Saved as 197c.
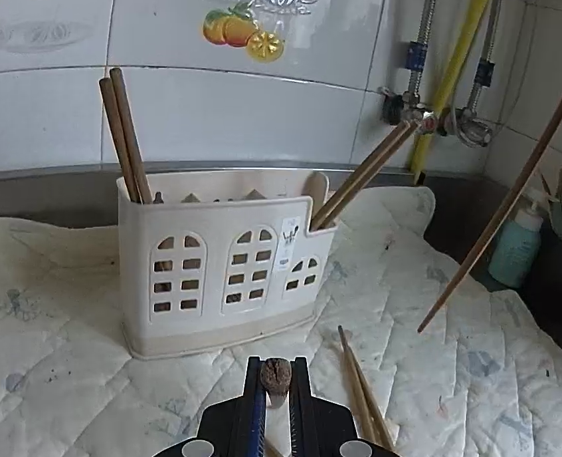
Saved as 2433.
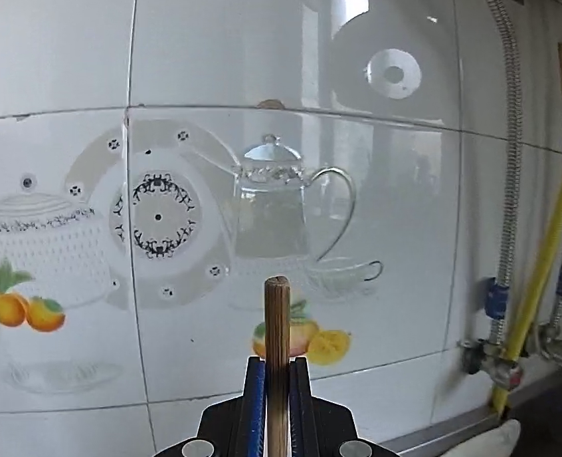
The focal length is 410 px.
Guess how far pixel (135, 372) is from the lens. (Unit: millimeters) Roughly 320 mm.
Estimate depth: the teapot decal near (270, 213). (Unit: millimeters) Roughly 346 mm.
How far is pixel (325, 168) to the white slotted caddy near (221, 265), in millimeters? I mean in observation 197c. Roughly 276 mm.
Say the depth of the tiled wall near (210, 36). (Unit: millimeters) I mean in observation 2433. Roughly 308 mm.
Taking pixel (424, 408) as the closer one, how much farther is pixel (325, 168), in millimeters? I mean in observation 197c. Roughly 228 mm.
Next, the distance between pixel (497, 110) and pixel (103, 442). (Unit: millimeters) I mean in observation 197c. Roughly 774 mm.
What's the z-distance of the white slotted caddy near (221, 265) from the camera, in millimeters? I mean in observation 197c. Roughly 320 mm.
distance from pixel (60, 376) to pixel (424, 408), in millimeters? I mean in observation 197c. Roughly 313 mm.
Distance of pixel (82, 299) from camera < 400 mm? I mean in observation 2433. Yes.
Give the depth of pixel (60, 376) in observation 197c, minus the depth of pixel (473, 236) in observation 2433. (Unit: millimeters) -150 mm.
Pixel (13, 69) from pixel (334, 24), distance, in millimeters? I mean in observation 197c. Roughly 372 mm.
